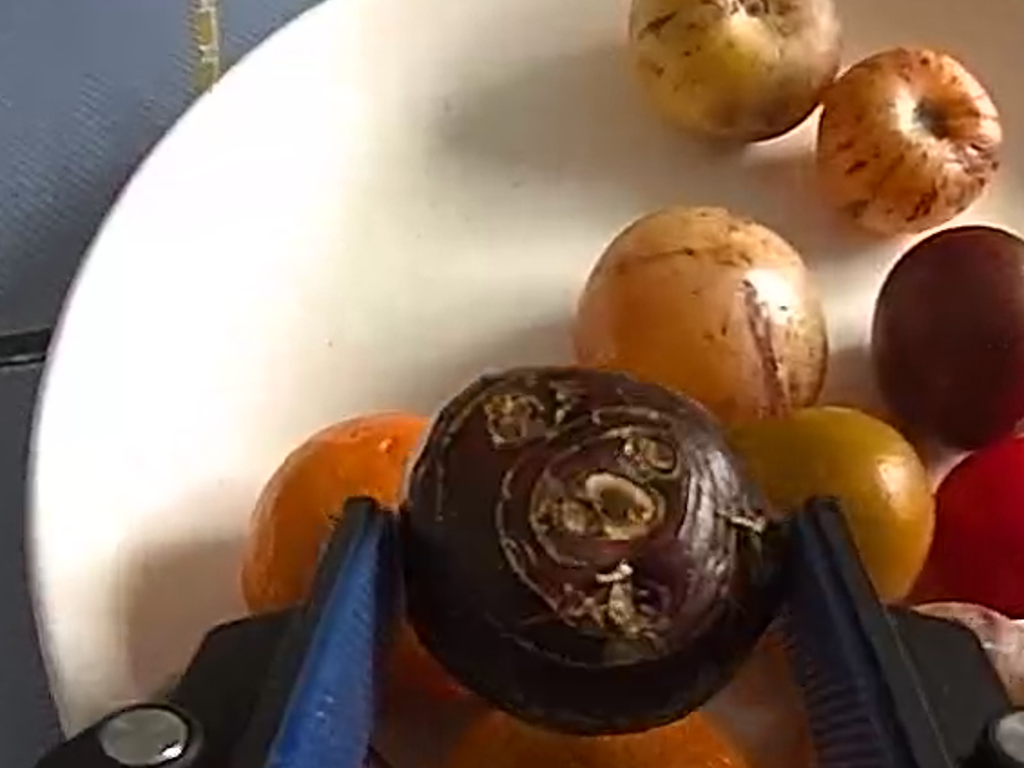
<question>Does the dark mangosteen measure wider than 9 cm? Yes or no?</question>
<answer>No.</answer>
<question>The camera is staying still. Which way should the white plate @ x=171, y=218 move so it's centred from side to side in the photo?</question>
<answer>Right.</answer>
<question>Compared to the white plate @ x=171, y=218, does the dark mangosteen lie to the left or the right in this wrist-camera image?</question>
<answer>Right.</answer>
